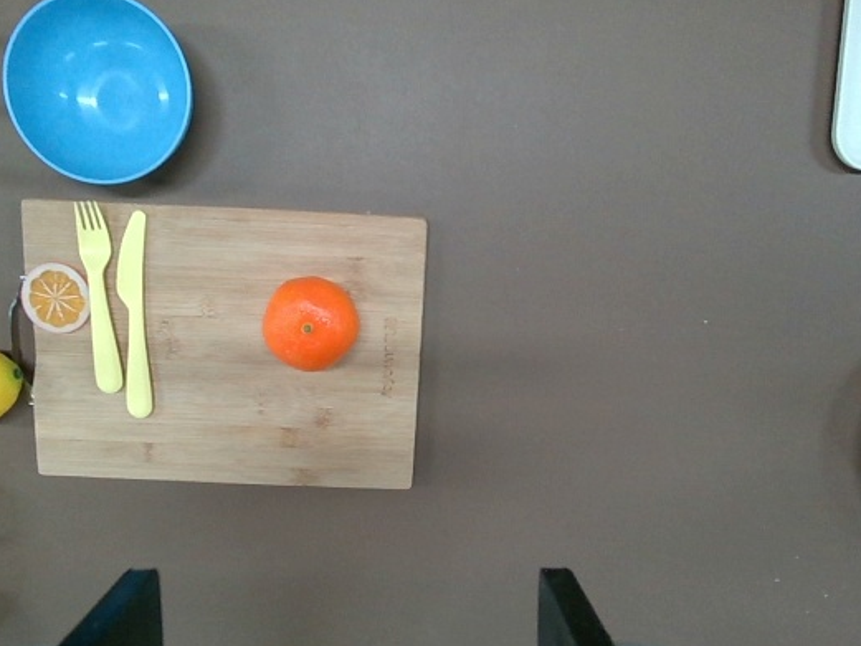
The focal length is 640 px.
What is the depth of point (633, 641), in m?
0.623
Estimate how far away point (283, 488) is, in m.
0.581
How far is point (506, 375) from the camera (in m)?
0.567
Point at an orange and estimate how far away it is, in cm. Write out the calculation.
Pixel: (311, 324)
Edges: (276, 356), (343, 289)
Size in the image = sqrt((343 - 276)**2 + (356 - 289)**2) = 95 px
Real size ~ 7.3 cm
Depth = focal length * real size / size in the image = 640 * 7.3 / 95 = 49.2 cm
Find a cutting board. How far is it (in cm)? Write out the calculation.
Pixel: (238, 417)
Edges: (35, 336), (418, 354)
Size in the image = sqrt((418 - 35)**2 + (354 - 336)**2) = 383 px
Real size ~ 32.4 cm
Depth = focal length * real size / size in the image = 640 * 32.4 / 383 = 54.1 cm
